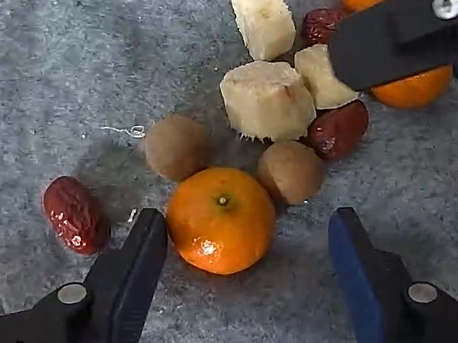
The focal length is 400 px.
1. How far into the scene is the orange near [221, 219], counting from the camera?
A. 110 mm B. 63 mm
A.
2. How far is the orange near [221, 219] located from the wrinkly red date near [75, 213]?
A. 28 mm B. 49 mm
B.
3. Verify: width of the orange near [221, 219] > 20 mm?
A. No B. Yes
B.
